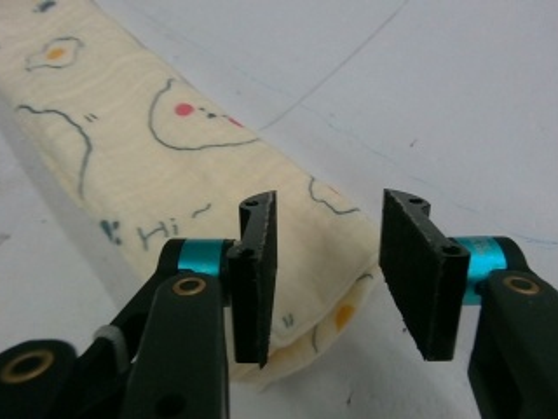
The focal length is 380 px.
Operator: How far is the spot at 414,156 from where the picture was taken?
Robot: 15.0cm
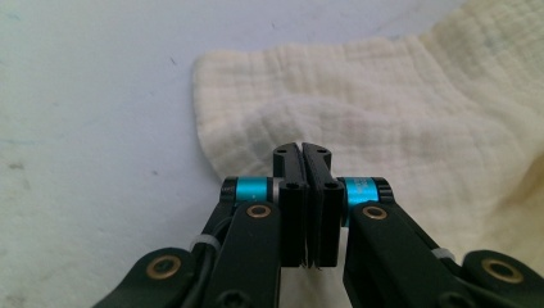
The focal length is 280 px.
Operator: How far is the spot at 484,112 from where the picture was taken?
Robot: 14.8cm
